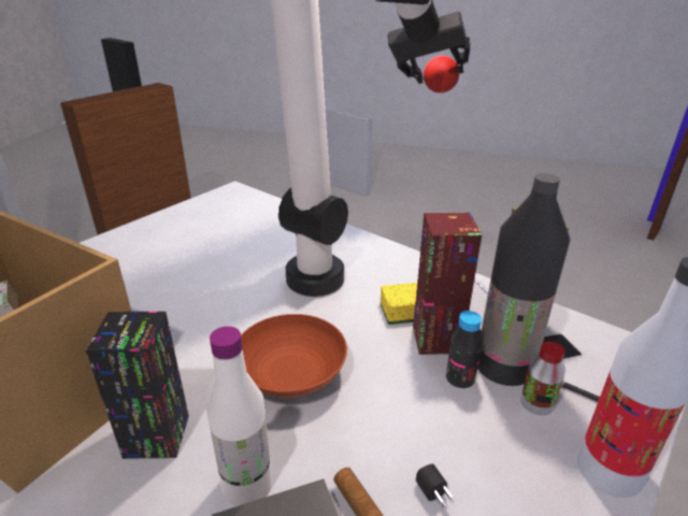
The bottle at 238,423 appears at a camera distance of 51.9 centimeters.
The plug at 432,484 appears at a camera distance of 58.6 centimeters.
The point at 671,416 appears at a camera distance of 53.2 centimeters.
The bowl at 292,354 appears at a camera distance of 80.5 centimeters.
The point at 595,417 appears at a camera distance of 59.9 centimeters.
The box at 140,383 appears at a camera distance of 57.7 centimeters.
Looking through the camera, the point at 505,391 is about 74.6 centimeters away.
